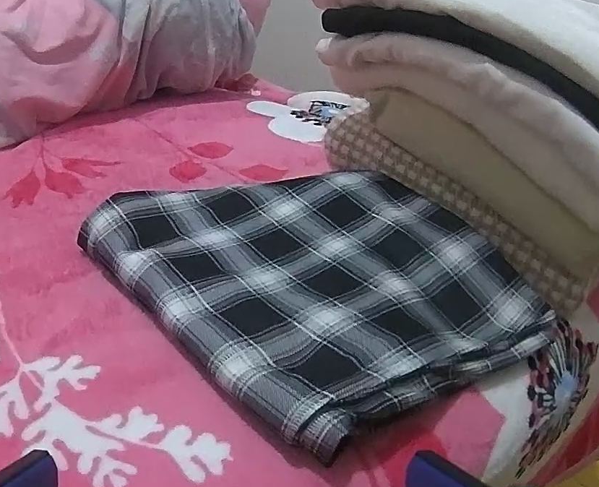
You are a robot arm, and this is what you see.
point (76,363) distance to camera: 0.294 meters.
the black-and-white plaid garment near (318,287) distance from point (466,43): 0.197 meters.
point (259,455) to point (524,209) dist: 0.265 meters.
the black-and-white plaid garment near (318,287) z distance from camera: 0.347 meters.
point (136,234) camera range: 0.376 meters.
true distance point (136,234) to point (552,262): 0.311 meters.
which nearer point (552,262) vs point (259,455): Point (259,455).
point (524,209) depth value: 0.384 meters.
